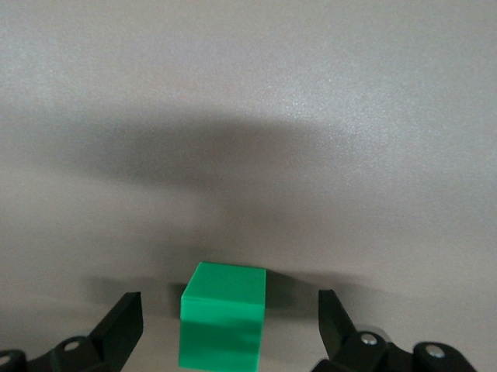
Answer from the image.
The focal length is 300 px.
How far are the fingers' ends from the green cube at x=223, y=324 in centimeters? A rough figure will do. 4 centimeters
